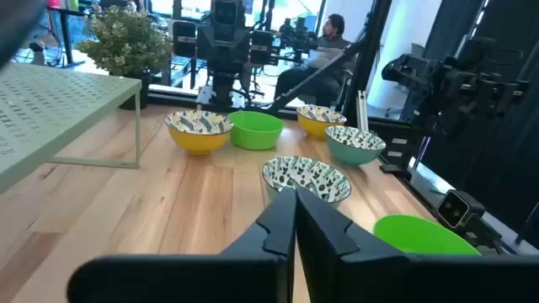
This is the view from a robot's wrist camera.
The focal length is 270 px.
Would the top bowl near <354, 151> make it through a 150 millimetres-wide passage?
yes
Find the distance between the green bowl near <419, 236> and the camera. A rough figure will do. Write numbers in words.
three hundred thirty-four millimetres
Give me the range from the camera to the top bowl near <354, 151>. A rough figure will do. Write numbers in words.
five hundred eleven millimetres
